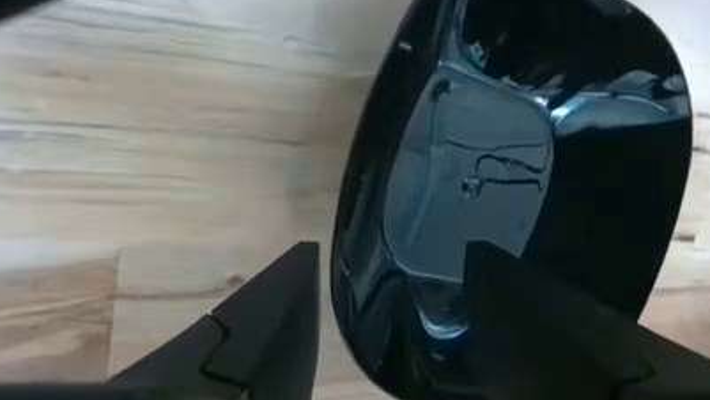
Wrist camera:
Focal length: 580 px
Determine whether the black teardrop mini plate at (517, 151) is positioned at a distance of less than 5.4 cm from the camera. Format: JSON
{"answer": false}
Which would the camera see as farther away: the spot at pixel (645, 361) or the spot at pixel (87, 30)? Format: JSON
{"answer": "spot at pixel (87, 30)"}
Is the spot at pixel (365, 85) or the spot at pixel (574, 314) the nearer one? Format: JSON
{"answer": "spot at pixel (574, 314)"}
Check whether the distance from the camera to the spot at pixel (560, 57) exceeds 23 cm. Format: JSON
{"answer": false}
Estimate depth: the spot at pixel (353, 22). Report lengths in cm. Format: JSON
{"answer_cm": 11.4}
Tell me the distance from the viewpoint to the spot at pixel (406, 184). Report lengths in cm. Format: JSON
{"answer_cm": 11.1}
